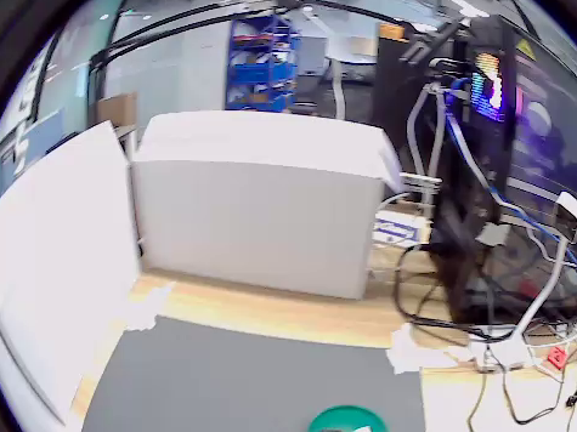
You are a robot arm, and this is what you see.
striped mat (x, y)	Not in this picture.
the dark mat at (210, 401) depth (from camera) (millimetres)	317
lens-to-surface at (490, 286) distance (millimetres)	406
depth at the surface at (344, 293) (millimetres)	487
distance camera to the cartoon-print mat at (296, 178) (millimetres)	Cartoon-print mat not found.
